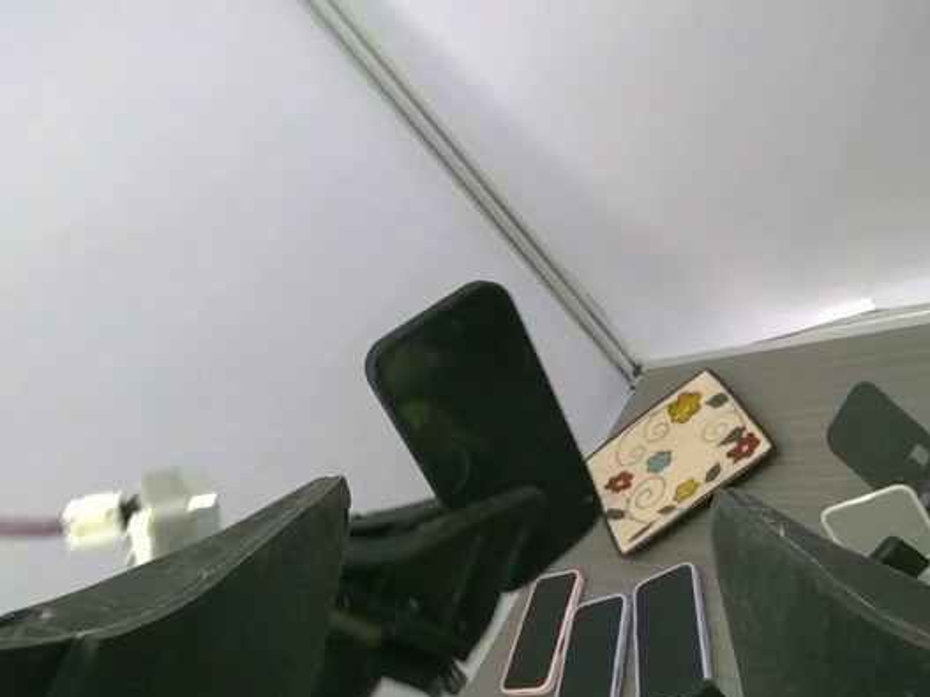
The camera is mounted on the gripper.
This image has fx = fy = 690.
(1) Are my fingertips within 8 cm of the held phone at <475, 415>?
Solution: no
